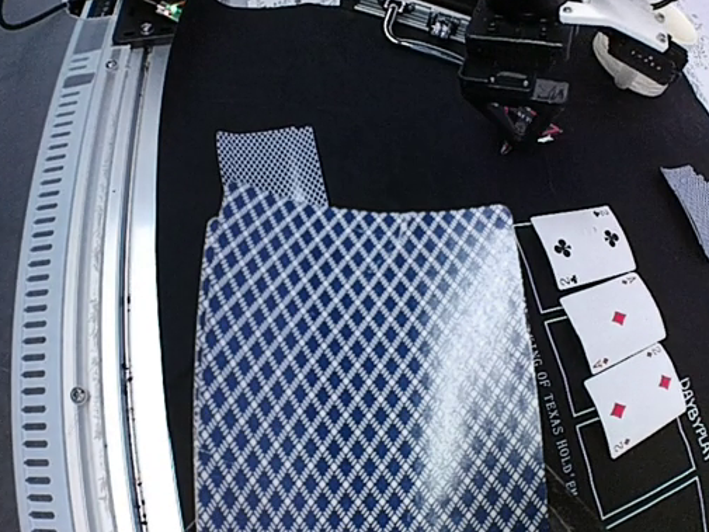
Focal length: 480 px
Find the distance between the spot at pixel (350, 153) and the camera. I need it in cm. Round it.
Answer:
35 cm
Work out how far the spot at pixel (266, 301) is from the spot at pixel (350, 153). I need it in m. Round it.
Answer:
0.28 m
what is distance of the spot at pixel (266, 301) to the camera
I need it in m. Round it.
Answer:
0.08 m
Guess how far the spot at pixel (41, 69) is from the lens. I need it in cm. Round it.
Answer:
35 cm
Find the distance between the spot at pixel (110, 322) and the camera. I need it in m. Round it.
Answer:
0.27 m
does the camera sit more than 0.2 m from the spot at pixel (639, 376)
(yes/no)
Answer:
yes
